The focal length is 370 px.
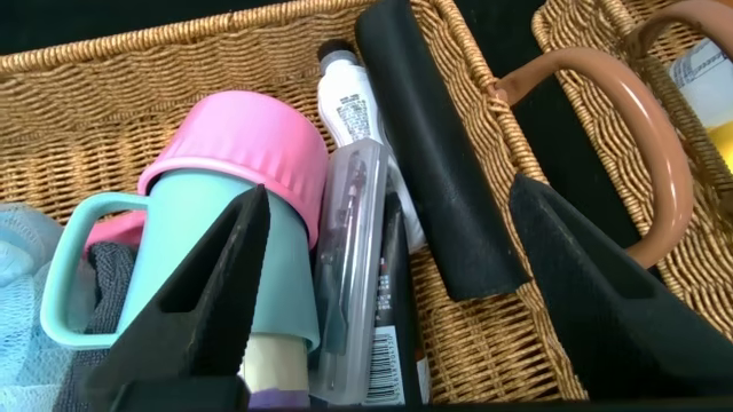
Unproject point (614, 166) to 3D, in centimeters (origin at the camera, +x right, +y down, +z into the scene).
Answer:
(18.2, -2.7, 26.1)

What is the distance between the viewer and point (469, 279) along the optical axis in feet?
0.55

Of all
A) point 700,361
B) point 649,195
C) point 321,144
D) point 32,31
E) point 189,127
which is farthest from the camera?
point 32,31

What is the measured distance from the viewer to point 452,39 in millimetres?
222

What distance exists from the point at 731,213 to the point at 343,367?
218 mm

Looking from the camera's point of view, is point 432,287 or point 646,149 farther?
point 432,287

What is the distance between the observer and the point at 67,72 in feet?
0.68

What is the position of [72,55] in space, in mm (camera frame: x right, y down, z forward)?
(-156, -81, 199)

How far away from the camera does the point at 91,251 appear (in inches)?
6.11

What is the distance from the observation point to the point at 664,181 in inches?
5.22

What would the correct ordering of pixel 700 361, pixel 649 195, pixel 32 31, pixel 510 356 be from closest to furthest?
pixel 700 361, pixel 510 356, pixel 649 195, pixel 32 31

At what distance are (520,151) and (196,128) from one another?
0.526 feet

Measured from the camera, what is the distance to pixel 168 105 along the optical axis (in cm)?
25.2

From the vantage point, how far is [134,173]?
0.790 ft

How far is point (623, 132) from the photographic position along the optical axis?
25.1 centimetres

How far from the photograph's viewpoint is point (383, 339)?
166mm

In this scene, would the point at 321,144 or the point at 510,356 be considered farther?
the point at 510,356

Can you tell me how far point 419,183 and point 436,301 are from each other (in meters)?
0.08

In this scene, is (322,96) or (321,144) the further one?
(322,96)

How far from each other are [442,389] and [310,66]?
0.737ft

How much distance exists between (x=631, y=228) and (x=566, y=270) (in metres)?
0.21

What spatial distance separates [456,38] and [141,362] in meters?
0.22

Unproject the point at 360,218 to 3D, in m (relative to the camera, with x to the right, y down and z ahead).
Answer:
(0.001, 0.006, 0.179)
